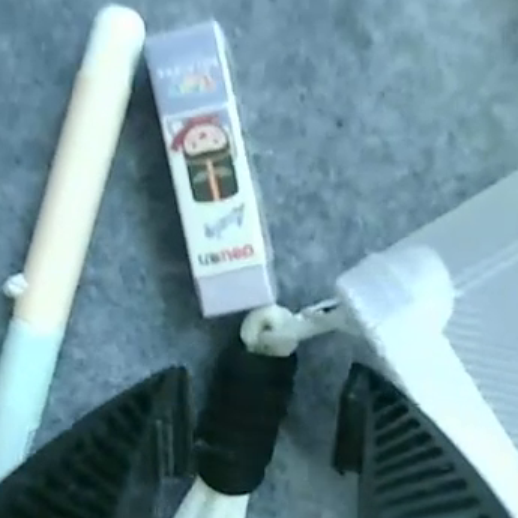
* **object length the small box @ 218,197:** 0.060 metres
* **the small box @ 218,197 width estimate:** 0.016 metres
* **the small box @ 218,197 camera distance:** 0.141 metres
